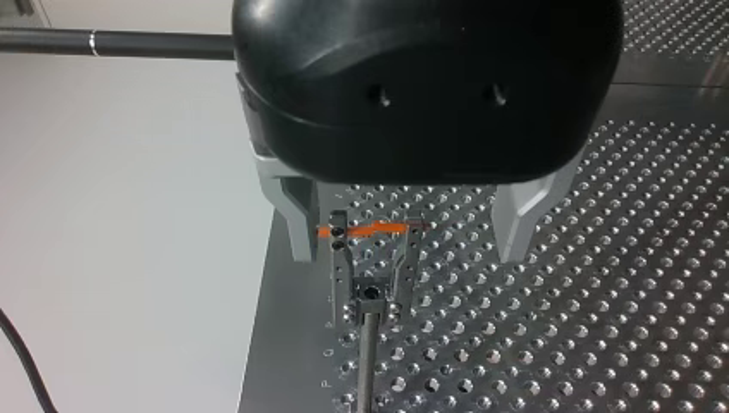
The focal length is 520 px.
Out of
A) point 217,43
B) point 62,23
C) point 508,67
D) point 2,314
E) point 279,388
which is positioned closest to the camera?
point 508,67

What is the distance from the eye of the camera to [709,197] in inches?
17.11

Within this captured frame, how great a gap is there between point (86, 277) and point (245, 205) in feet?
0.417

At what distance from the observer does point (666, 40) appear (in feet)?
2.012

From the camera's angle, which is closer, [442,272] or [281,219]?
[442,272]

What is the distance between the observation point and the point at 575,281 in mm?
370

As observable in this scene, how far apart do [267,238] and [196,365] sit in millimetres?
114

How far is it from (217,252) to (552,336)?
9.69 inches

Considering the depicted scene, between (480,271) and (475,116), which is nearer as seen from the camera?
(475,116)

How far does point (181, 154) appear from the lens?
48.5cm

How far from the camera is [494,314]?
34.9 centimetres

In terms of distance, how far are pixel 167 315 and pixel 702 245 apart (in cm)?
39.4

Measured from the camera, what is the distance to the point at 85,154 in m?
0.478

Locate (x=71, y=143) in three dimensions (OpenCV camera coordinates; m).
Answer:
(-0.278, -0.074, 0.488)

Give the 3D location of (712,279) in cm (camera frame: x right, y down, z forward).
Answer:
(24.6, 4.1, 37.6)

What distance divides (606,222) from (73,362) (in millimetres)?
389

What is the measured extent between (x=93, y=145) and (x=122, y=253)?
0.154 metres

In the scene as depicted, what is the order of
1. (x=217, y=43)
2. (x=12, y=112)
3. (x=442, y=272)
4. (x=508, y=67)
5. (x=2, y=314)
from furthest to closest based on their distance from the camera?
(x=217, y=43) → (x=12, y=112) → (x=442, y=272) → (x=2, y=314) → (x=508, y=67)

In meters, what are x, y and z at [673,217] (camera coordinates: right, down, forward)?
(0.240, -0.004, 0.416)

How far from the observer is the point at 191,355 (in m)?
0.332

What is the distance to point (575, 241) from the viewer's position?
396 millimetres

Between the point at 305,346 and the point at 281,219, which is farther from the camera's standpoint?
the point at 281,219

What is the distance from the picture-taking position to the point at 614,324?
1.140ft
